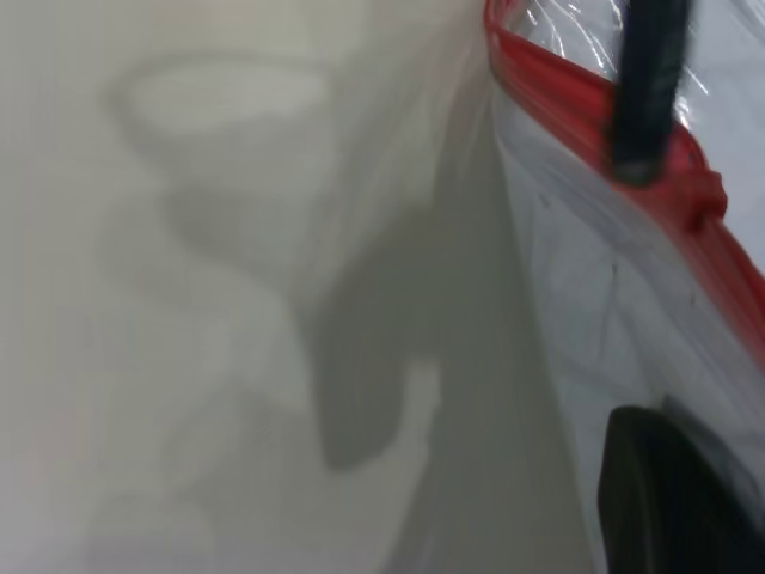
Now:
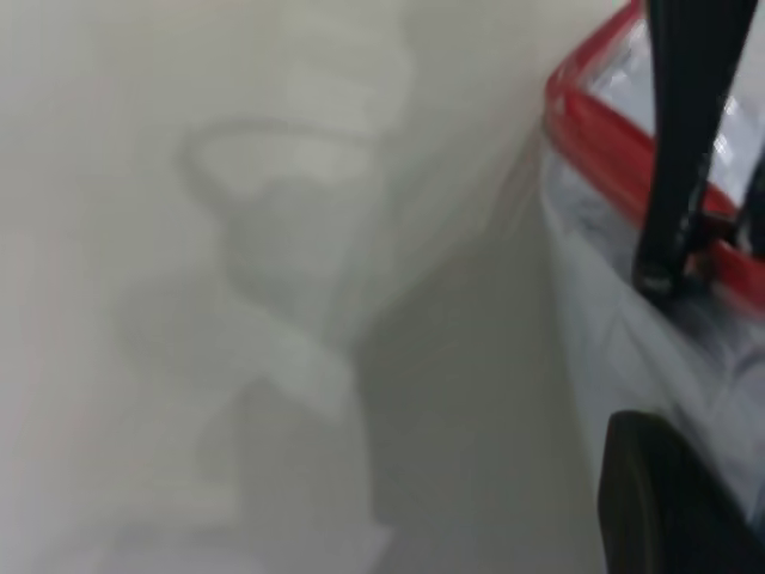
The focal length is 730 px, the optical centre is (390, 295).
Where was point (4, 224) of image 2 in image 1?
out of view
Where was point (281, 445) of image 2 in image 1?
[219, 382]
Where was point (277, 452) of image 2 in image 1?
[216, 390]
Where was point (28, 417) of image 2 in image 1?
out of view
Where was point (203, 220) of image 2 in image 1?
[115, 138]
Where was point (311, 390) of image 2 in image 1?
[250, 320]
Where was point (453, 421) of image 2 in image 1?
[408, 342]
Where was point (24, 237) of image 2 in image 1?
out of view
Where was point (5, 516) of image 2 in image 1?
out of view
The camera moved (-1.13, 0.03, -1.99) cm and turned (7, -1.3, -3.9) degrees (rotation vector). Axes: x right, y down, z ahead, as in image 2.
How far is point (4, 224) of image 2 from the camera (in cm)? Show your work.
In image 1: out of view, so can't triangulate
Estimated depth ≈ 22.3 cm
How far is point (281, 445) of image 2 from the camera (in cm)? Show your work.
In image 1: (219, 382)
Lens distortion: small
With the camera's turn undone = (219, 382) rotated by (-7, 1.3, 3.9) degrees = (224, 462)
Parallax in x = 224 − 281 = -57 px
Pixels from centre = 224 − 390 = -166 px
Depth = (focal length × move right − pixels from centre × move ahead) ÷ parallax = (730 × (-1.13) − (-166) × (-1.99)) ÷ (-57) = (-824.9 − 330.34) ÷ (-57) = -1155.24 ÷ (-57) = 20.3 cm
